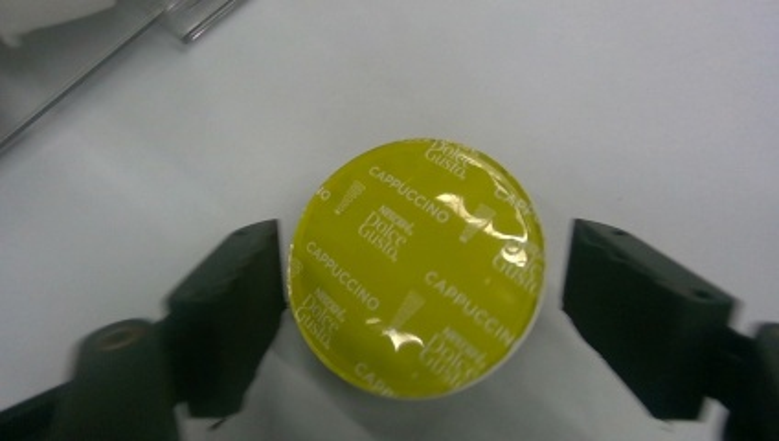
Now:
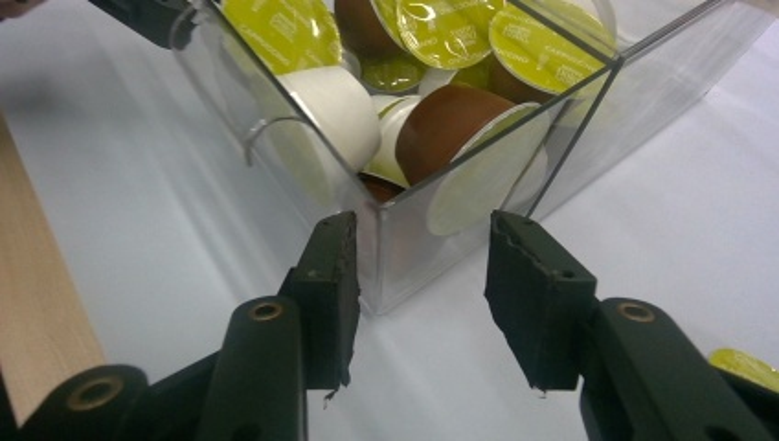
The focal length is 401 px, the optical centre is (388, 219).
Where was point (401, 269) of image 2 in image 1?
out of view
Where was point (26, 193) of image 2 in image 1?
out of view
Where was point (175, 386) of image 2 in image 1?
on the gripper
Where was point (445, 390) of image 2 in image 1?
[66, 288]
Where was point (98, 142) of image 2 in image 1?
out of view
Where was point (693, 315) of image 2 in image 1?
[459, 104]
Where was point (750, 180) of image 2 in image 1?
out of view
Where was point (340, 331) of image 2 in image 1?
on the gripper
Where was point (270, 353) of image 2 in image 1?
on the gripper
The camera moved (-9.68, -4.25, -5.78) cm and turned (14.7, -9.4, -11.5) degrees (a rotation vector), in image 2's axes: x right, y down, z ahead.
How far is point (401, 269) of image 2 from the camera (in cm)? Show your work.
In image 1: out of view, so can't triangulate
Estimated depth: about 13.2 cm
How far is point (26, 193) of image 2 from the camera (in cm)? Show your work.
In image 1: out of view, so can't triangulate
Estimated depth: about 23.4 cm
